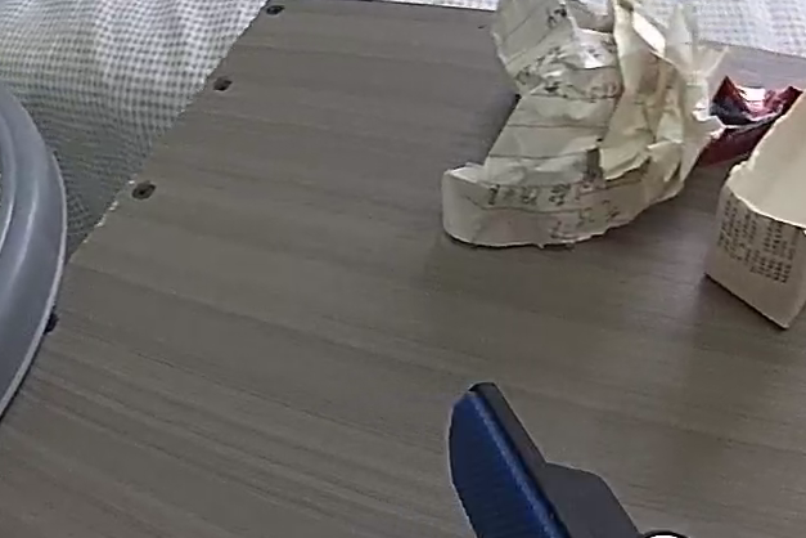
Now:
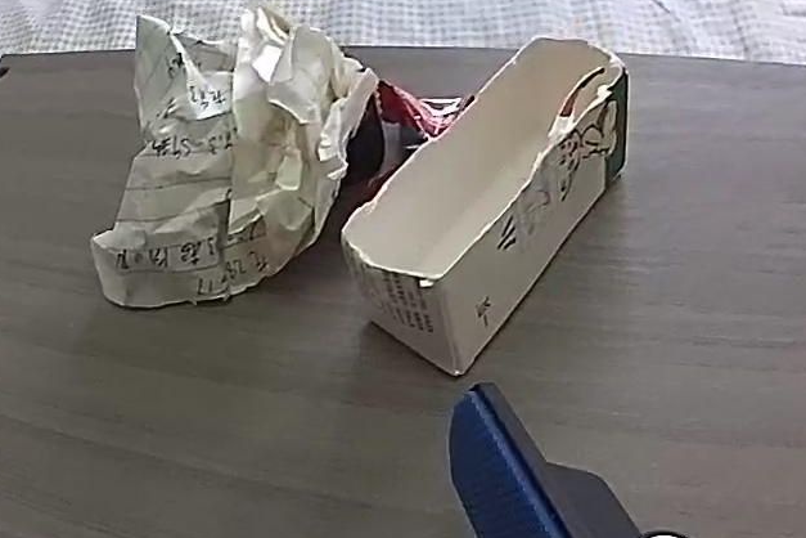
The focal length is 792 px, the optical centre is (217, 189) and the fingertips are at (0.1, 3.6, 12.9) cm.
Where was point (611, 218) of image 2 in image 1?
out of view
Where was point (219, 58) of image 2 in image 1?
[585, 18]
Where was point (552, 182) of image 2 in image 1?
out of view
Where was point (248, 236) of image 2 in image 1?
[616, 183]
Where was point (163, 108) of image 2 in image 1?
[546, 54]
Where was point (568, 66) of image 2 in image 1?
out of view
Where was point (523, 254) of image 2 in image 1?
out of view
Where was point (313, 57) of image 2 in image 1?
[685, 28]
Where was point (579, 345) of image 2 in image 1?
out of view
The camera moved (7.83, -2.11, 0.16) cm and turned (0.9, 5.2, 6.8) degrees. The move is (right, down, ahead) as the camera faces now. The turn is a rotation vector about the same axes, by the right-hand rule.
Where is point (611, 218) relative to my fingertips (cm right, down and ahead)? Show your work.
In image 1: out of view, so can't triangulate
Depth ~ 18.8 cm
Right of the camera ~ 10.3 cm
Down from the camera ~ 0.8 cm
Offset = (right, down, depth) - fingertips = (10.3, 0.8, 18.8) - (0.1, 3.6, 12.9) = (10.2, -2.8, 5.9) cm
Between the fingers? no
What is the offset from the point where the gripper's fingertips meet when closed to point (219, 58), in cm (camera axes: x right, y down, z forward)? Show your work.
In image 1: (585, 18)
Lens distortion: too large to triangulate
Depth ~ 20.3 cm
Right of the camera = (x - centre x) * depth / focal length = (219 - 217) * 20.3 / 792 = 0.1 cm
Down from the camera = (y - centre y) * depth / focal length = (58 - 189) * 20.3 / 792 = -3.4 cm
Offset = (right, down, depth) - fingertips = (0.1, -3.4, 20.3) - (0.1, 3.6, 12.9) = (0.0, -7.0, 7.4) cm
Between the fingers? no
